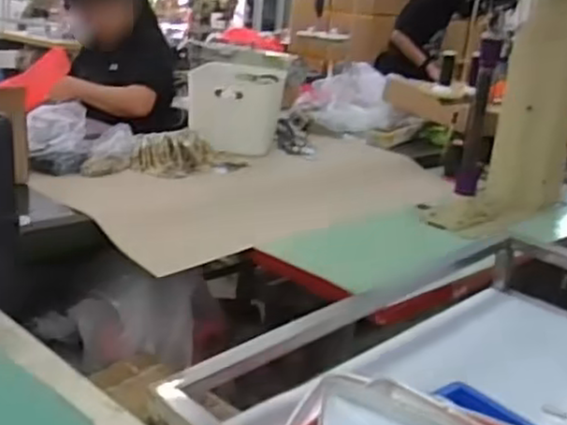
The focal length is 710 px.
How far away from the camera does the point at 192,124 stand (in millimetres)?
1842

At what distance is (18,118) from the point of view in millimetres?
1395

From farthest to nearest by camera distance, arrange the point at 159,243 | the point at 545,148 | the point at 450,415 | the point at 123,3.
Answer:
the point at 123,3 > the point at 545,148 > the point at 159,243 > the point at 450,415

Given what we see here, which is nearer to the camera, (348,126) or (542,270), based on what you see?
(542,270)

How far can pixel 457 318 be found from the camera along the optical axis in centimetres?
132.1

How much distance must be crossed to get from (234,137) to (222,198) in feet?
0.87

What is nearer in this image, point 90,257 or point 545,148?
point 90,257

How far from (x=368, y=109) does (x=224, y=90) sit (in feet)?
1.79

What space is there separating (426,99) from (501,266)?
1.00 meters

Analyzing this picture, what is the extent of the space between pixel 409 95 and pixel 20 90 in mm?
1244

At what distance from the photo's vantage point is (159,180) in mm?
1600

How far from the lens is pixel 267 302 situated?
2243 mm

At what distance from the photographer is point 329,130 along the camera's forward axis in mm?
2168

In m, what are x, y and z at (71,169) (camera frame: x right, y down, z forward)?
(-0.479, -0.097, 1.556)

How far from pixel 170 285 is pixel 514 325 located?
0.62m

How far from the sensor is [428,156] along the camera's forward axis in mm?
2123

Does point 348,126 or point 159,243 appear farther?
point 348,126

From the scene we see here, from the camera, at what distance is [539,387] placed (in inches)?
49.09

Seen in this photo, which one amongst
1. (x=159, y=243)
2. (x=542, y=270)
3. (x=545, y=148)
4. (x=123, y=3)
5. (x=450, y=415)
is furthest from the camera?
(x=123, y=3)

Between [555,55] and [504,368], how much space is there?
75.0cm

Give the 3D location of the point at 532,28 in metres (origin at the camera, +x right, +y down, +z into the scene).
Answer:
(0.558, -0.416, 1.639)

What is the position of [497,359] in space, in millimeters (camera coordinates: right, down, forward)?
(372, 258, 1288)

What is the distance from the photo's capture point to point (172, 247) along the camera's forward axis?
157.1 cm
